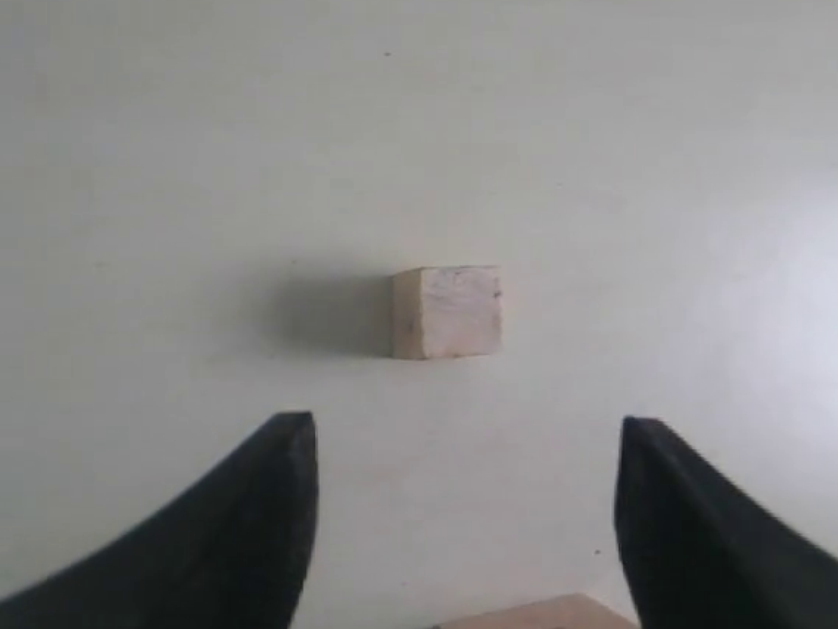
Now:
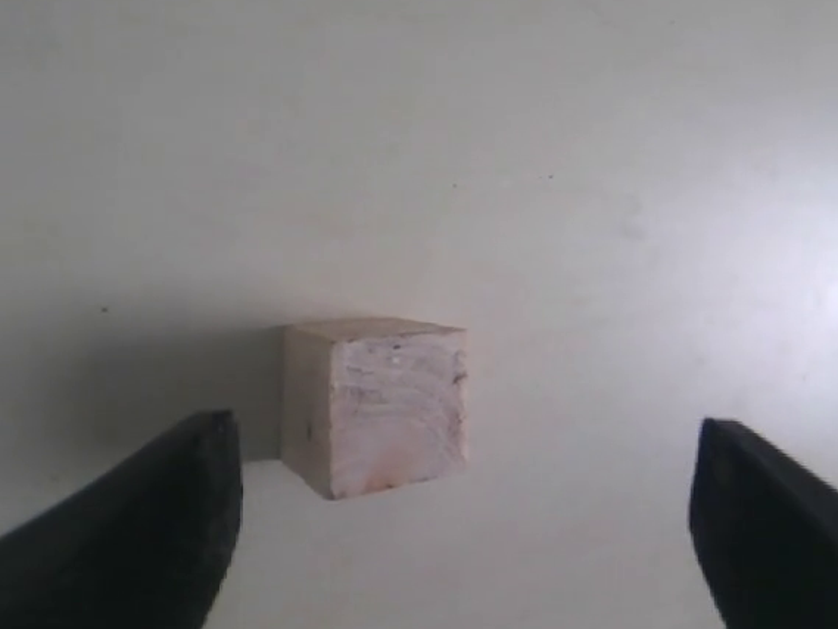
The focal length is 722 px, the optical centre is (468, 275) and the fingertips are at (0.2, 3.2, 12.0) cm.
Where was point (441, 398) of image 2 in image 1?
[487, 305]
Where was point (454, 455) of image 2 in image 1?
[496, 340]
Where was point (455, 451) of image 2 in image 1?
[497, 338]
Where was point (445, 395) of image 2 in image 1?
[489, 304]
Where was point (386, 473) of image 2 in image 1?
[456, 347]
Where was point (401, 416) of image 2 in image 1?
[463, 314]
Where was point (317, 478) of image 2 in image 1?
[415, 351]
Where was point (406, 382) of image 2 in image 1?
[465, 295]
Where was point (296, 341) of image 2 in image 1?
[400, 279]
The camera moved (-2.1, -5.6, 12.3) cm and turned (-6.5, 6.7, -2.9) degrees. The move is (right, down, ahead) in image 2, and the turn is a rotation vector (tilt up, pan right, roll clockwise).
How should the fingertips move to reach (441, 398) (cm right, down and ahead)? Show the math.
In image 1: (487, 305)
Lens distortion: small
With the camera's turn undone = (487, 305) rotated by (6.5, -6.7, 2.9) degrees = (403, 222)
Shift in y = 222 - 398 = -176 px
Pixels from centre = 222 - 275 = -53 px
Depth = (focal length · move down - pixels from centre · move ahead) / shift = (722 · (-5.6) - (-53) · 12.3) / (-176) = (-4043.2 - (-651.9)) / (-176) = -3391.3 / (-176) = 19.3 cm
Right of the camera = (x - centre x) · depth / focal length = (441 - 468) · 19.3 / 722 = -0.7 cm
Down from the camera = (y - centre y) · depth / focal length = (398 - 275) · 19.3 / 722 = 3.3 cm
Offset = (right, down, depth) - fingertips = (-0.7, 3.3, 19.3) - (0.2, 3.2, 12.0) = (-0.9, 0.1, 7.3) cm
If I closed now, would that point be between the fingertips? no
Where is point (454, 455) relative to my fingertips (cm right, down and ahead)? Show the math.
In image 1: (496, 340)
Lens distortion: small
With the camera's turn undone = (496, 340) rotated by (6.5, -6.7, 2.9) degrees = (410, 257)
Shift in y = 257 - 455 = -198 px
Pixels from centre = 257 - 275 = -18 px
Depth = (focal length · move down - pixels from centre · move ahead) / shift = (722 · (-5.6) - (-18) · 12.3) / (-198) = (-4043.2 - (-221.4)) / (-198) = -3821.8 / (-198) = 19.3 cm
Right of the camera = (x - centre x) · depth / focal length = (454 - 468) · 19.3 / 722 = -0.4 cm
Down from the camera = (y - centre y) · depth / focal length = (455 - 275) · 19.3 / 722 = 4.8 cm
Offset = (right, down, depth) - fingertips = (-0.4, 4.8, 19.3) - (0.2, 3.2, 12.0) = (-0.6, 1.6, 7.3) cm
If I closed now, would that point be between the fingertips? no
